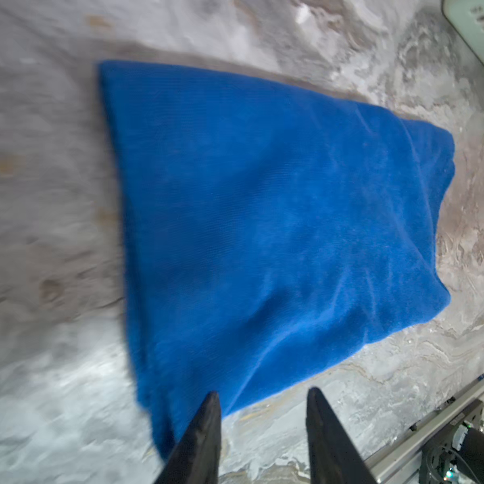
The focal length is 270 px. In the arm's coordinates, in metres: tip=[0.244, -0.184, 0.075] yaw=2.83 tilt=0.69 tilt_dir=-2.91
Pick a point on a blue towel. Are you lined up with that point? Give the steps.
Blue towel: at (283, 188)
Where the gripper would land if lowered vertically: (204, 349)
Offset right in the picture ≈ 0.047 m
Offset up in the picture ≈ 0.074 m
Picture right, in the arm's axes = (cos(yaw), sin(yaw)) = (cos(2.83), sin(2.83)) = (-0.952, 0.307)
Picture up, in the arm's axes = (-sin(yaw), cos(yaw)) = (-0.307, -0.952)
Move = offset right × picture right + offset up × picture up = 0.047 × (-0.952, 0.307) + 0.074 × (-0.307, -0.952) = (-0.067, -0.056) m
Goal = tip + move = (0.244, -0.184) + (-0.067, -0.056) = (0.177, -0.240) m
Distance to move = √((-0.067)² + (-0.056)²) = 0.087 m
Lined up (within 0.02 m)? 0.087 ≥ 0.02, so no
